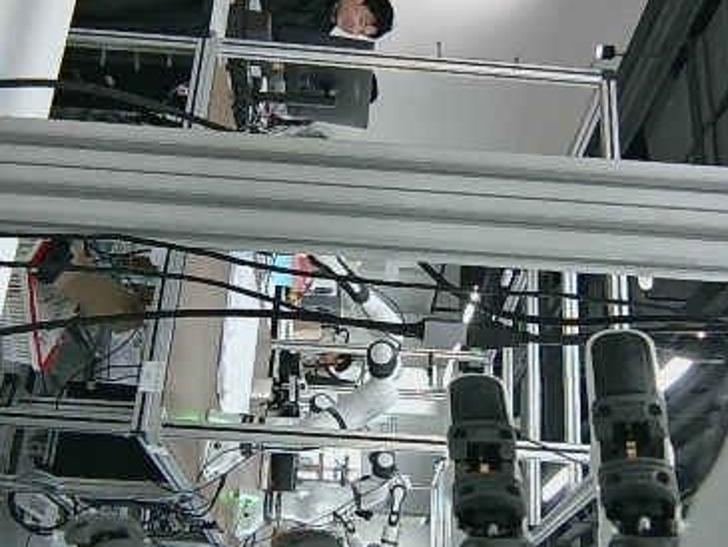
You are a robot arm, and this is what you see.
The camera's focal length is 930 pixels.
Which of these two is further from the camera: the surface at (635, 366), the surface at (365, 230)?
The surface at (365, 230)
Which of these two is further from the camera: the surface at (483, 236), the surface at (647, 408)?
The surface at (483, 236)
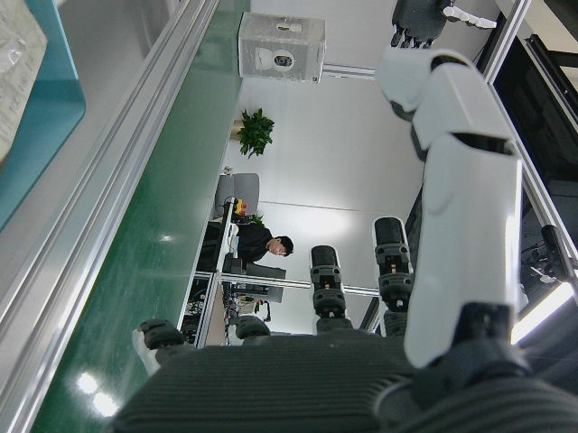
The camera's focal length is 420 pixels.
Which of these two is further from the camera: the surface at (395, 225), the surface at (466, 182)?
The surface at (395, 225)
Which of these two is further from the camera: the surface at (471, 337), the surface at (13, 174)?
The surface at (13, 174)
